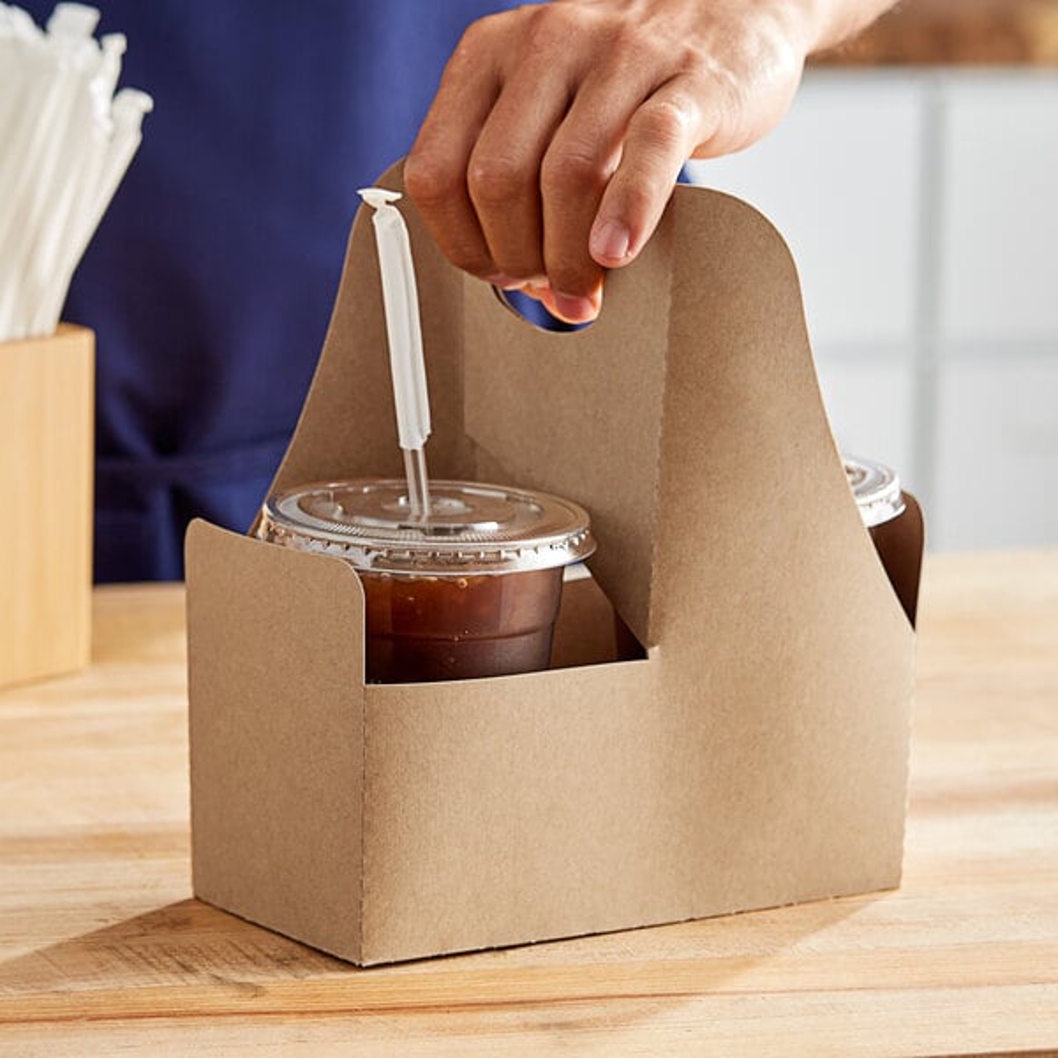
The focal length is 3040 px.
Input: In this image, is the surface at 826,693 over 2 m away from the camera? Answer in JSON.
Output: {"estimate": false}
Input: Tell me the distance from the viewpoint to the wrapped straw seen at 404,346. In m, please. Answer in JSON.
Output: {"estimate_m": 0.892}
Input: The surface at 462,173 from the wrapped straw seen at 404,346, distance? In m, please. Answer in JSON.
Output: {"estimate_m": 0.058}
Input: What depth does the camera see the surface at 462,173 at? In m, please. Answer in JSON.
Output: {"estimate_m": 0.909}
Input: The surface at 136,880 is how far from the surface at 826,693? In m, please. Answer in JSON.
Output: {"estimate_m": 0.213}
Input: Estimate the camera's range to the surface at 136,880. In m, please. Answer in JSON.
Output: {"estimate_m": 0.909}
